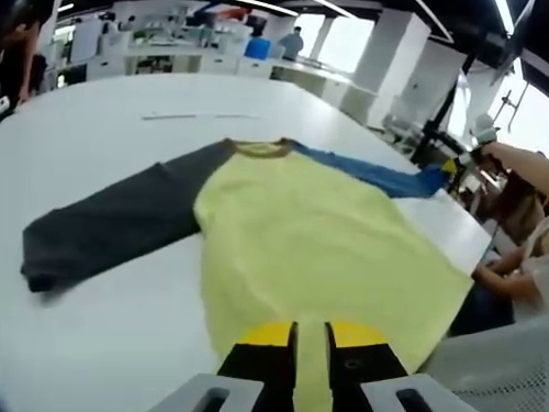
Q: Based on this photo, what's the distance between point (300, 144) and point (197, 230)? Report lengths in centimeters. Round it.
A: 30 centimeters.
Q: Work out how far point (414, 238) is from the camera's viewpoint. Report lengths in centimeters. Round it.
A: 31 centimeters.
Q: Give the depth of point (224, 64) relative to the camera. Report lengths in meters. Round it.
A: 2.02 meters.
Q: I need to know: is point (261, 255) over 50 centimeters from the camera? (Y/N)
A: N.
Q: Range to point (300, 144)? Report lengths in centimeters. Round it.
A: 47 centimeters.
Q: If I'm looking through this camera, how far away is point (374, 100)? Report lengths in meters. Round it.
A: 3.40 meters.
